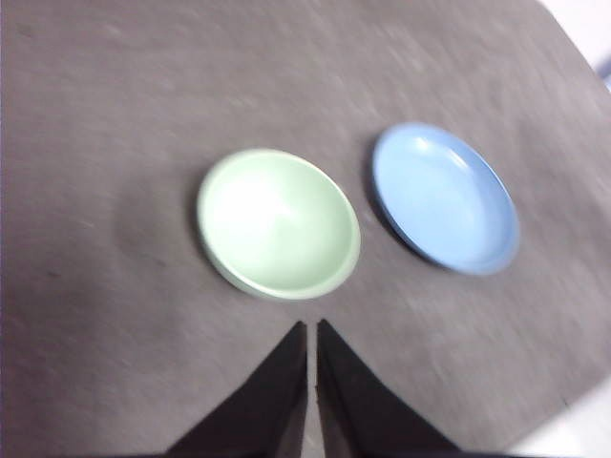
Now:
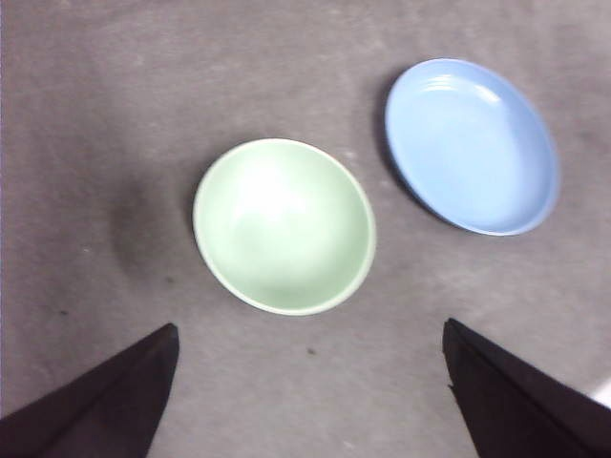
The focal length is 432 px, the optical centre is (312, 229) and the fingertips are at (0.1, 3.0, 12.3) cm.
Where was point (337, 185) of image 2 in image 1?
[329, 199]
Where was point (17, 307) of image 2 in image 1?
[11, 263]
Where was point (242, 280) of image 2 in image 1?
[235, 260]
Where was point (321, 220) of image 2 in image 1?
[310, 230]
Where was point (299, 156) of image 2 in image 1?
[299, 170]
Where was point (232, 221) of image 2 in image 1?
[234, 214]
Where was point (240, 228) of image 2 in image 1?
[241, 221]
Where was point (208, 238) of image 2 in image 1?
[209, 223]
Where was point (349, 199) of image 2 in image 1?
[338, 214]
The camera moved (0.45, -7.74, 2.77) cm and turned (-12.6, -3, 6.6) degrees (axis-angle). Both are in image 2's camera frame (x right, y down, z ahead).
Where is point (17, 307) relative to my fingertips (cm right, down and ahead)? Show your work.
Same point in image 1: (11, 263)
Lens distortion: small
Corrected for the turn = (11, 263) rotated by (12.6, 3, -6.6) degrees = (44, 200)
Disparity in y = 200 − 307 = -107 px
Pixels from centre = 200 − 229 = -29 px
Depth = (focal length × move down − pixels from centre × move ahead) / disparity = (432 × (-7.74) − (-29) × 2.77) / (-107) = (-3343.68 − (-80.33)) / (-107) = -3263.35 / (-107) = 30.5 cm
Right of the camera = (x − centre x) × depth / focal length = (17 − 312) × 30.5 / 432 = -20.8 cm
Down from the camera = (y − centre y) × depth / focal length = (307 − 229) × 30.5 / 432 = 5.5 cm
Offset = (right, down, depth) − fingertips = (-20.8, 5.5, 30.5) − (0.1, 3.0, 12.3) = (-20.9, 2.5, 18.2) cm
Between the fingers? no
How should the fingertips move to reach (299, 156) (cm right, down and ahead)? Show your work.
Same point in image 1: (299, 170)
Lens distortion: small
Corrected for the turn = (299, 170) rotated by (12.6, 3, -6.6) degrees = (309, 70)
Disparity in y = 70 − 156 = -86 px
Pixels from centre = 70 − 229 = -159 px
Depth = (focal length × move down − pixels from centre × move ahead) / disparity = (432 × (-7.74) − (-159) × 2.77) / (-86) = (-3343.68 − (-440.43)) / (-86) = -2903.25 / (-86) = 33.8 cm
Right of the camera = (x − centre x) × depth / focal length = (299 − 312) × 33.8 / 432 = -1.0 cm
Down from the camera = (y − centre y) × depth / focal length = (156 − 229) × 33.8 / 432 = -5.7 cm
Offset = (right, down, depth) − fingertips = (-1.0, -5.7, 33.8) − (0.1, 3.0, 12.3) = (-1.1, -8.7, 21.5) cm
Between the fingers? no
